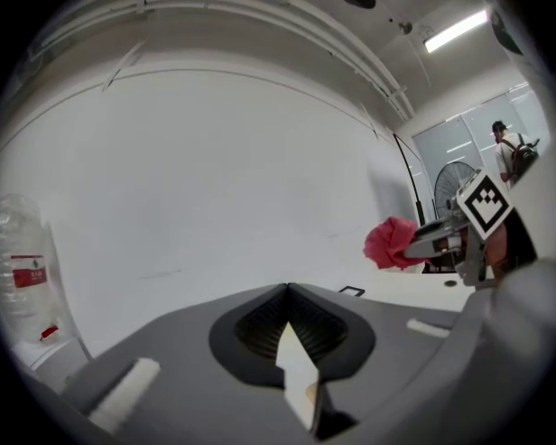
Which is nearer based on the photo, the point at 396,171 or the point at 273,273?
the point at 273,273

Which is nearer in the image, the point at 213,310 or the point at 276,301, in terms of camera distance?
the point at 213,310

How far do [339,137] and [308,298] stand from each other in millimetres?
1117

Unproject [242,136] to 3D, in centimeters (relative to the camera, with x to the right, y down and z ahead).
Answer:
(-16.2, -38.4, 53.8)

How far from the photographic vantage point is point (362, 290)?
572 millimetres

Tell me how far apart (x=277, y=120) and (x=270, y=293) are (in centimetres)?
81.5

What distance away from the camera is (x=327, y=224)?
2.162 ft

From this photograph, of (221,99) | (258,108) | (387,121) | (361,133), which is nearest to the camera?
(221,99)

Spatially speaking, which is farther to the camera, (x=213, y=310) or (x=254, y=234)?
(x=254, y=234)

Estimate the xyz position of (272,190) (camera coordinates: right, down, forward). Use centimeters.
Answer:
(-2.5, -13.3, 55.9)

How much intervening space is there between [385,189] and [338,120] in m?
0.759

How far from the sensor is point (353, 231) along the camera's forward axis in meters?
0.742

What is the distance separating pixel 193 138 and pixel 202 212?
1.040 ft

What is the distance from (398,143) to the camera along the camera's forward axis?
29.39 inches

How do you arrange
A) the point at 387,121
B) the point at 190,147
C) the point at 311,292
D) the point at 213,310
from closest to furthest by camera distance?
the point at 213,310 < the point at 311,292 < the point at 190,147 < the point at 387,121

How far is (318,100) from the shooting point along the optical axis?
85.0 centimetres

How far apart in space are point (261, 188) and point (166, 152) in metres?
0.404

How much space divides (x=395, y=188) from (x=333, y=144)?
3.347ft

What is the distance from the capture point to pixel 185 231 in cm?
40.7

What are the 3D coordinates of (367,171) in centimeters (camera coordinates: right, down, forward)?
(72.9, -41.0, 94.1)

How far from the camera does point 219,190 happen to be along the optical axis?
0.473 meters

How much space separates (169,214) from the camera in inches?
15.39

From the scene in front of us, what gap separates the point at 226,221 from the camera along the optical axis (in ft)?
1.533
